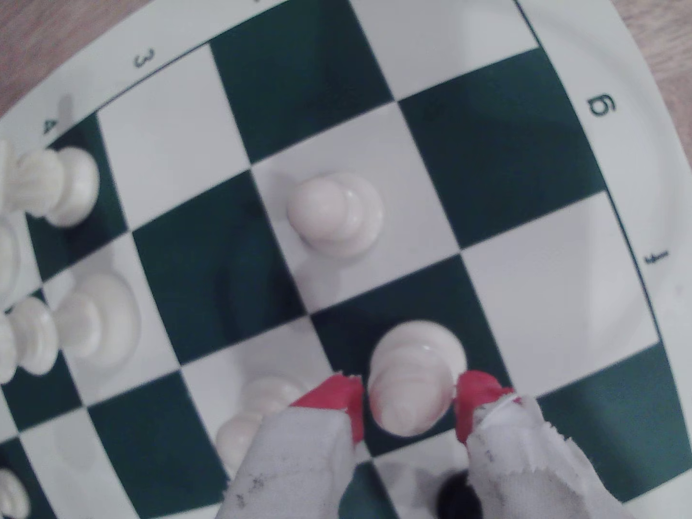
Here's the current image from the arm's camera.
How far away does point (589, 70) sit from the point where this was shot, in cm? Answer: About 12.4 cm.
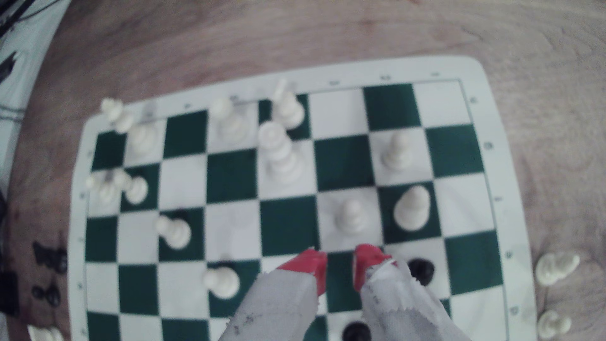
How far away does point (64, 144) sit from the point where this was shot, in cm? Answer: About 29.1 cm.
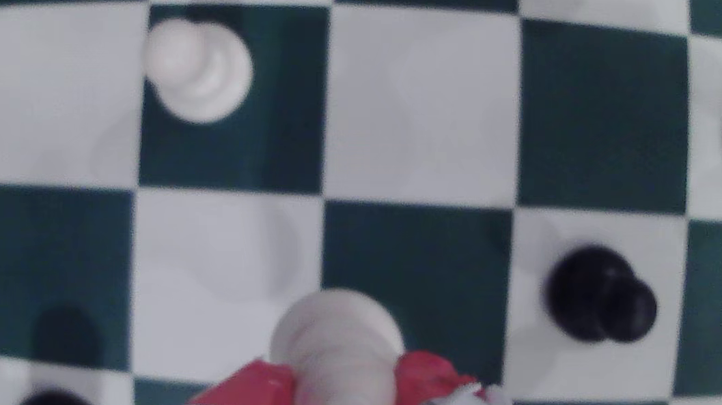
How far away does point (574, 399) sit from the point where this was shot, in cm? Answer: About 16.1 cm.
